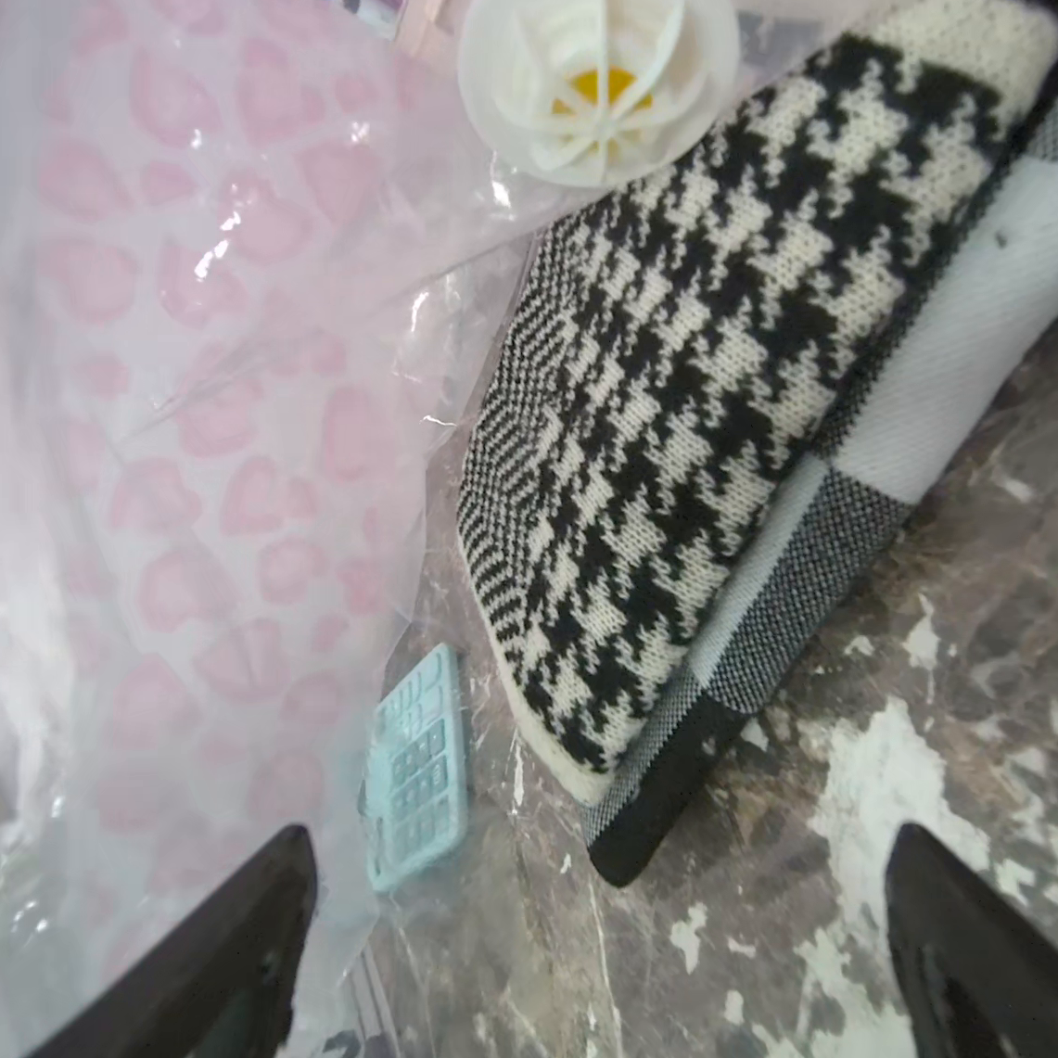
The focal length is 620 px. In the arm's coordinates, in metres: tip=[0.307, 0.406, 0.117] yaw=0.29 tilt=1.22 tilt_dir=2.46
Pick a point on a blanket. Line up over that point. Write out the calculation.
Blanket: at (723, 384)
Going straight down, the gripper lands at: (965, 850)
Gap right in the image ~ -0.007 m
Gap up in the image ~ 0.102 m
Image right, in the arm's axes = (cos(yaw), sin(yaw)) = (cos(0.29), sin(0.29)) = (0.958, 0.286)
Image up, in the arm's axes = (-sin(yaw), cos(yaw)) = (-0.286, 0.958)
Move = gap right * image right + gap up * image up = -0.007 * (0.958, 0.286) + 0.102 * (-0.286, 0.958) = (-0.036, 0.096) m
Target = tip + move = (0.307, 0.406) + (-0.036, 0.096) = (0.271, 0.502) m
Distance to move = sqrt((-0.036)**2 + 0.096**2) = 0.103 m
Lined up already (within 0.02 m)? 0.103 >= 0.02, so no
